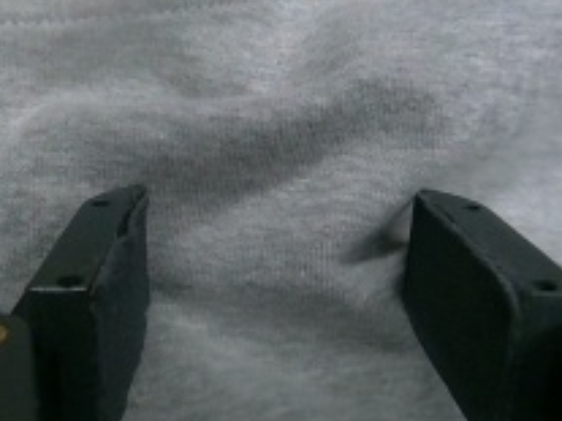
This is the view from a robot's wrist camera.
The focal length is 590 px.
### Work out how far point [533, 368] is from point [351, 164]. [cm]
Around 4.5 centimetres.

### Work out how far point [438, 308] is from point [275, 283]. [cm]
Around 2.4 centimetres.

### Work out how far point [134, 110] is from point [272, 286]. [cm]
Around 3.8 centimetres.

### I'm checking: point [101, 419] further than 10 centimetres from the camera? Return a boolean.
False

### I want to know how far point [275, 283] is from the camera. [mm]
Somewhere near 94 millimetres.

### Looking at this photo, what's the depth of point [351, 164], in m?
I'd say 0.105 metres.

